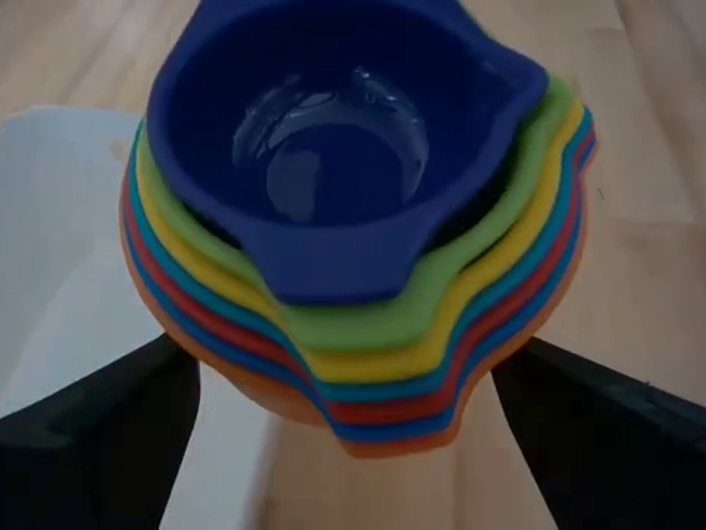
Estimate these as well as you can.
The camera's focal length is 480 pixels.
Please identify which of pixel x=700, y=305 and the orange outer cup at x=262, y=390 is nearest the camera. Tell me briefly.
Going with the orange outer cup at x=262, y=390.
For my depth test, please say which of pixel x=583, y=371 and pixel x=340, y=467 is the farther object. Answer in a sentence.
Pixel x=340, y=467 is further away.
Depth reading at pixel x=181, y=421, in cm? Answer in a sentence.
Pixel x=181, y=421 sits about 8.8 cm away.
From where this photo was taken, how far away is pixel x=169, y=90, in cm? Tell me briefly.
Approximately 6.7 cm.
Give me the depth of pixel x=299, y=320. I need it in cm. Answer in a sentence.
The depth is 6.0 cm.
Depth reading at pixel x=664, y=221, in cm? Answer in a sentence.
The depth is 26.9 cm.
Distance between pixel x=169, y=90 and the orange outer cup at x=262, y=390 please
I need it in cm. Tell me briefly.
4.7 cm or so.
